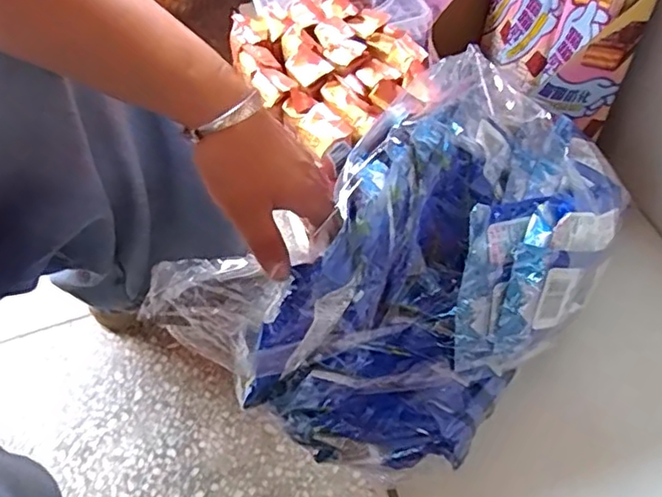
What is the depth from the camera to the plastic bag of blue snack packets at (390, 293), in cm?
45.6
